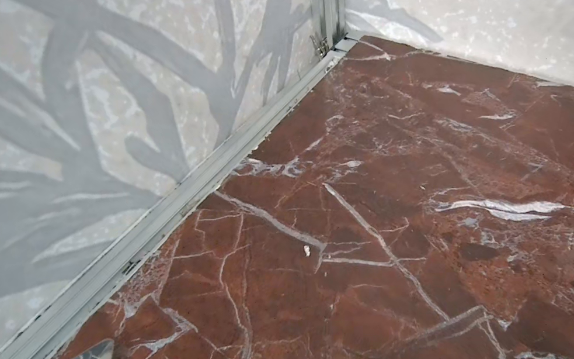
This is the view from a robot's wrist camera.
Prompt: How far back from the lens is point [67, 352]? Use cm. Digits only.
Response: 26.0

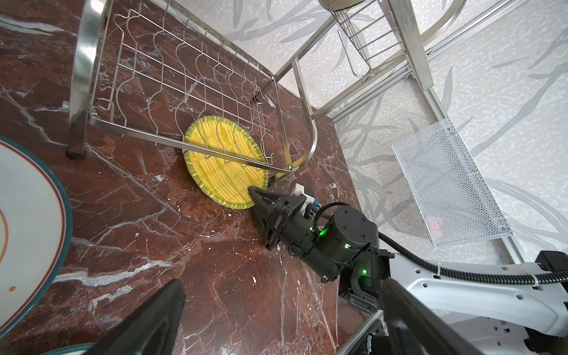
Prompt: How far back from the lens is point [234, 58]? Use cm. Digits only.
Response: 54.5

